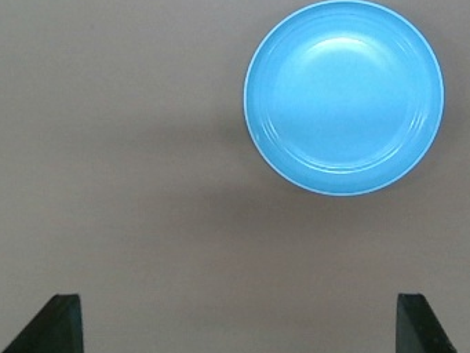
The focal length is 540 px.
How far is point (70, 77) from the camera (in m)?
0.563
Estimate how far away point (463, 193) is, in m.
0.566
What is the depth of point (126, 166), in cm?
57.7
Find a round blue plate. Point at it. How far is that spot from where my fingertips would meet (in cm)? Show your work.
Where the fingertips would meet: at (240, 306), depth ≈ 16.4 cm
Round blue plate: at (345, 90), depth ≈ 54.6 cm
Ahead = object depth - fingertip depth = 54.6 - 16.4 = 38.2 cm
Right of the fingertips ≈ 8.2 cm
Down from the fingertips ≈ -7.6 cm
Total distance = √(ahead² + right² + down²) = √(38.2² + 8.2² + (-7.6)²) = 39.8 cm
